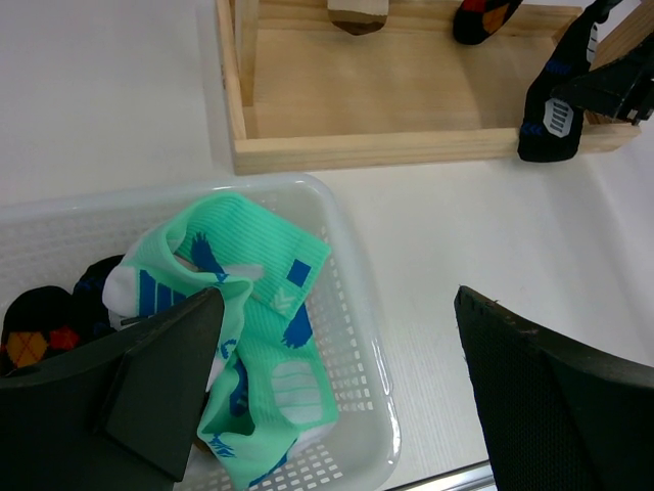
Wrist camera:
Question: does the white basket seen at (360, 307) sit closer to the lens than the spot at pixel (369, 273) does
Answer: yep

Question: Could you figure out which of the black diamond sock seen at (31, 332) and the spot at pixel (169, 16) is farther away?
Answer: spot at pixel (169, 16)

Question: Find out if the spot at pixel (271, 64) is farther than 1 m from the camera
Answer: nope

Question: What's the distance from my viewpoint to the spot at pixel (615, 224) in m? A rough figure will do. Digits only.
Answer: 0.56

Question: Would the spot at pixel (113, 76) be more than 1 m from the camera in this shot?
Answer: nope

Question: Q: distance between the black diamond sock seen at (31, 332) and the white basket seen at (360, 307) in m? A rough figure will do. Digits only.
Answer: 0.29

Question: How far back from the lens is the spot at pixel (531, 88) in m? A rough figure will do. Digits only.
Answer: 0.50

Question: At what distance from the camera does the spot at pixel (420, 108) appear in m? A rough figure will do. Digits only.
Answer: 0.55

